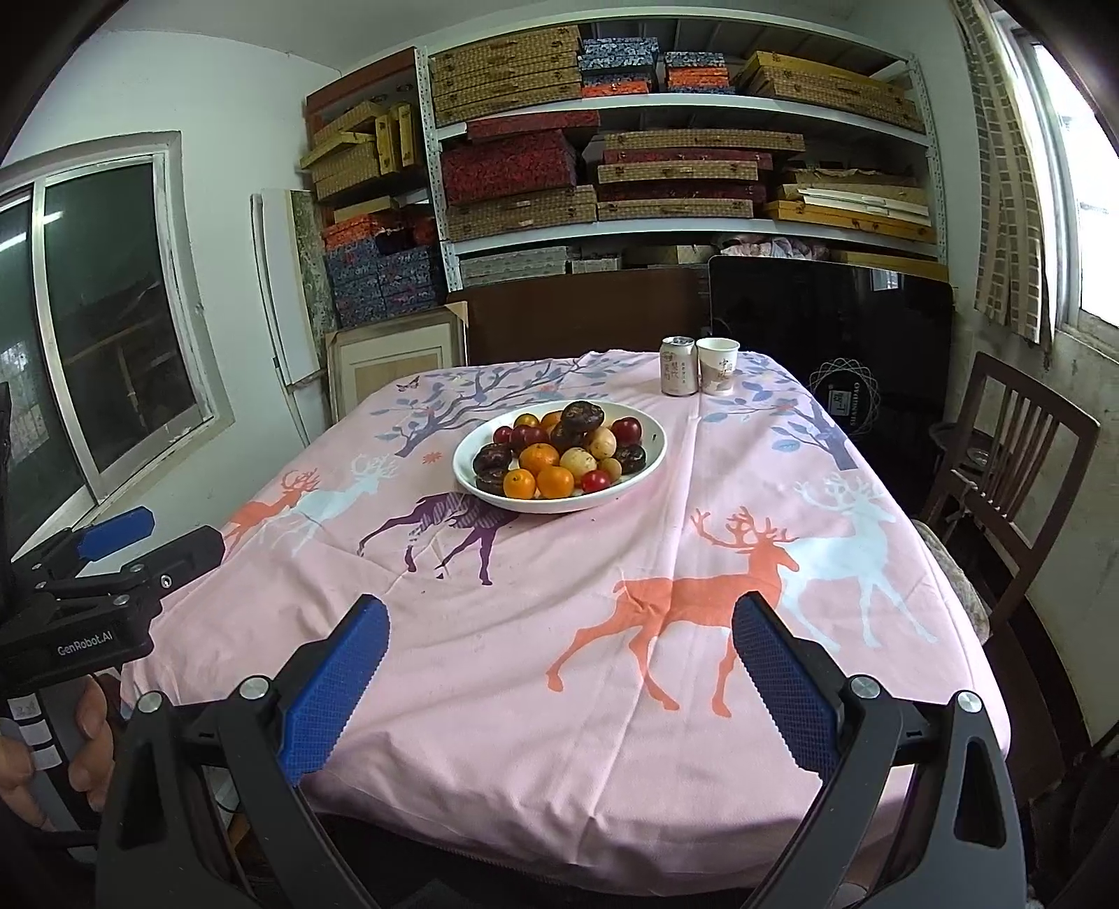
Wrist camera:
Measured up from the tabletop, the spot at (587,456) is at 4.3 cm.
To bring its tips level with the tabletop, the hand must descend 15.6 cm.
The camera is 25.0 cm above the tabletop.
